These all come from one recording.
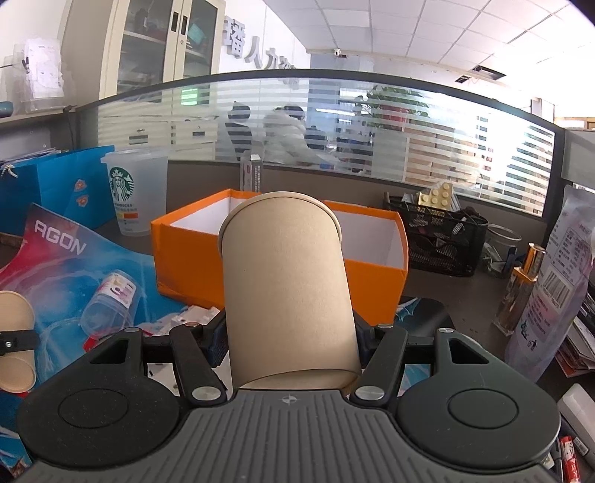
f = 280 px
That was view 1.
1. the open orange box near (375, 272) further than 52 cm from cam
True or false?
false
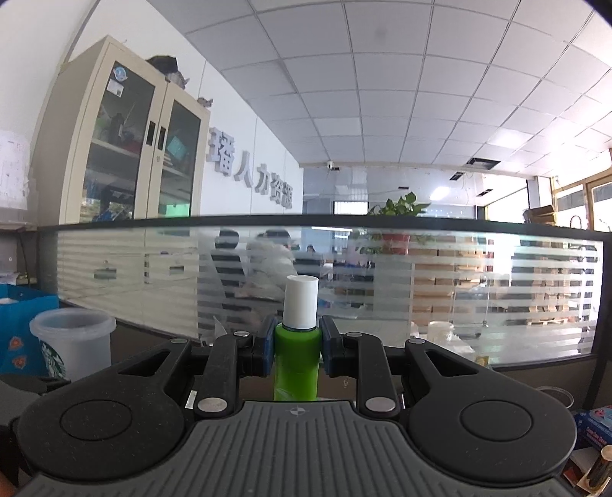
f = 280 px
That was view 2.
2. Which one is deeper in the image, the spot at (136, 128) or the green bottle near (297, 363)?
Of the green bottle near (297, 363) and the spot at (136, 128), the one sitting further away is the spot at (136, 128).
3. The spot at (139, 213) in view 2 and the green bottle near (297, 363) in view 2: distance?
Measured in 3D, the distance from the spot at (139, 213) in view 2 to the green bottle near (297, 363) in view 2 is 111.8 cm.
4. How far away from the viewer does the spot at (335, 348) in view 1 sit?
In camera coordinates, the spot at (335, 348) in view 1 has a depth of 9.1 cm.
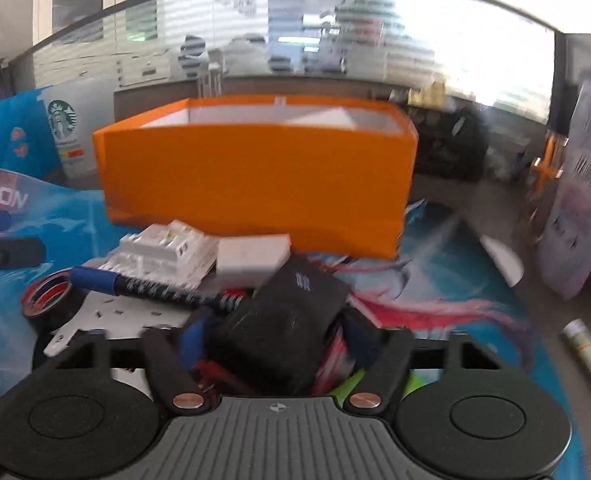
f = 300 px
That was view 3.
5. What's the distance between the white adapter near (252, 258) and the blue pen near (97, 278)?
Measured point to point, the white adapter near (252, 258) and the blue pen near (97, 278) are 10.6 cm apart.
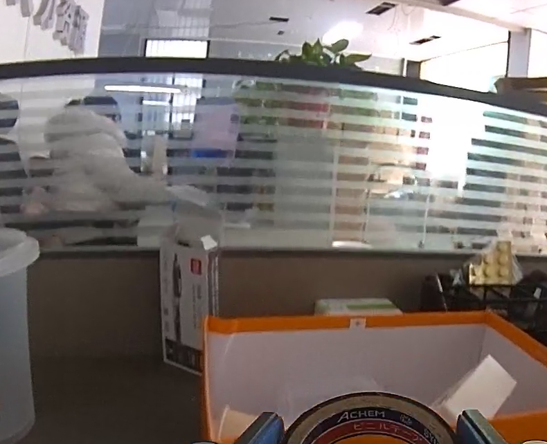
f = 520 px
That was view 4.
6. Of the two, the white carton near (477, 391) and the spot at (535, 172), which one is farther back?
Between the white carton near (477, 391) and the spot at (535, 172), the greater distance from the camera belongs to the spot at (535, 172).
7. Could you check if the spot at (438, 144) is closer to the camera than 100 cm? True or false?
true
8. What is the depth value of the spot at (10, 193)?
In this image, the depth of the spot at (10, 193) is roughly 55.2 cm.
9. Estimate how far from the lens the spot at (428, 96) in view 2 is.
The depth of the spot at (428, 96) in view 2 is 233.0 cm.
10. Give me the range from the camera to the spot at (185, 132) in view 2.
The depth at the spot at (185, 132) in view 2 is 125.7 cm.
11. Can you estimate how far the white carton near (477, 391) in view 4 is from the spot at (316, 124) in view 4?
Straight-line distance, the spot at (316, 124) in view 4 to the white carton near (477, 391) in view 4: 35.7 cm.
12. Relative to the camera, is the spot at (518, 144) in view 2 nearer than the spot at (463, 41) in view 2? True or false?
false
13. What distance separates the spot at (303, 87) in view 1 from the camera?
The depth at the spot at (303, 87) in view 1 is 50.8 cm.
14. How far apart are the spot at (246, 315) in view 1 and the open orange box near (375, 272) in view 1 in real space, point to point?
Straight-line distance, the spot at (246, 315) in view 1 to the open orange box near (375, 272) in view 1: 15.8 cm.
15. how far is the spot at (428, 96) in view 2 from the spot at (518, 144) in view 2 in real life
The direct distance between the spot at (518, 144) in view 2 and the spot at (428, 96) in view 2 works out to 180.7 cm.
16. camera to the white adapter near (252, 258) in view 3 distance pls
The white adapter near (252, 258) in view 3 sits 20.1 cm from the camera.
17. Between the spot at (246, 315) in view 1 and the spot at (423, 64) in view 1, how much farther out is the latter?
Subtracting the depth of the spot at (246, 315) in view 1 from that of the spot at (423, 64) in view 1 gives 356.1 cm.
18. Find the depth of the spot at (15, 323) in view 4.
The spot at (15, 323) in view 4 appears at a camera distance of 40.7 cm.
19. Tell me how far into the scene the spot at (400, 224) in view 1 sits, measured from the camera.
Looking through the camera, the spot at (400, 224) in view 1 is about 34.7 cm away.
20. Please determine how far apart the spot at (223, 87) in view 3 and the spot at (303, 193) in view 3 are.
Going straight from the spot at (223, 87) in view 3 to the spot at (303, 193) in view 3 covers 35.8 cm.
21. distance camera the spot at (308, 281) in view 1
The camera's distance to the spot at (308, 281) in view 1 comes out to 10.4 cm.
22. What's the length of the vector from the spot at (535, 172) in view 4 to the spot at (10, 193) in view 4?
distance from the spot at (535, 172) in view 4 to the spot at (10, 193) in view 4 is roughly 67.2 cm
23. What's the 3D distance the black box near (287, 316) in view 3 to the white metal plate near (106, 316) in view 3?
A straight line from the black box near (287, 316) in view 3 to the white metal plate near (106, 316) in view 3 would be 13.0 cm long.
